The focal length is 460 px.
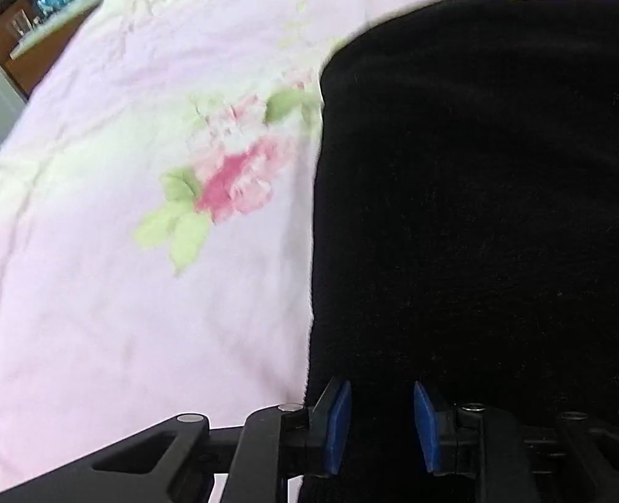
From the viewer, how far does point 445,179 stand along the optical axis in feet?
0.55

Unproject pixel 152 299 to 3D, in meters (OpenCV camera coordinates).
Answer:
(-0.096, 0.027, 0.268)

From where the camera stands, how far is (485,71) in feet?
0.62

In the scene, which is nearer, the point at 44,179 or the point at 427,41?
the point at 427,41

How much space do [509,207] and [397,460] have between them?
0.10 meters

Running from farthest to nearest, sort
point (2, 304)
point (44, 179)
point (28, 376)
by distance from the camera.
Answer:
point (44, 179) → point (2, 304) → point (28, 376)

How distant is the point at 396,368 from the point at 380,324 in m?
0.02

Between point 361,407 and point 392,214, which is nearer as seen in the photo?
point 361,407

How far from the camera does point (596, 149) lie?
156mm

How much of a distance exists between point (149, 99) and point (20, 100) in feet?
4.71

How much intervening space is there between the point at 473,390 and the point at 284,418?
6.8cm

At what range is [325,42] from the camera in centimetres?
38.6

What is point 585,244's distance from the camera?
140 millimetres

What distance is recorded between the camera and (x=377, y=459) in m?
0.13

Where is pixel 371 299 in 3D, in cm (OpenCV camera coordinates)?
(2.1, 1.7, 15.7)

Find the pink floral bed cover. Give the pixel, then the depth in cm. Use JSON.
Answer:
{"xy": [102, 236], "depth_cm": 32.0}

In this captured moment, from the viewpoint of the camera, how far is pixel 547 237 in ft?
0.47

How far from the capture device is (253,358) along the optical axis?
224mm
